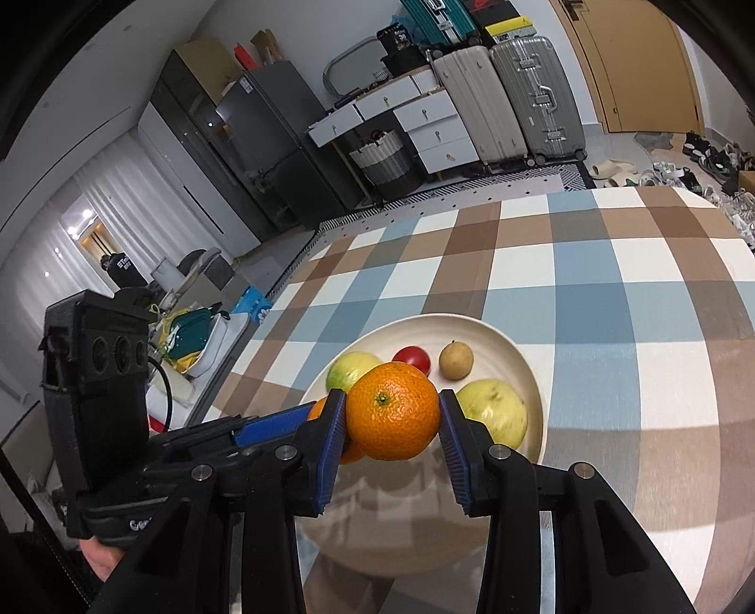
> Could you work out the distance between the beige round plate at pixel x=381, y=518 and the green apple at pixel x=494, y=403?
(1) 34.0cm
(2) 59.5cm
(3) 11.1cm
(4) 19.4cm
(3) 11.1cm
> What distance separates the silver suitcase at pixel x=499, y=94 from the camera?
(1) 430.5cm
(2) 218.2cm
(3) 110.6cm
(3) 110.6cm
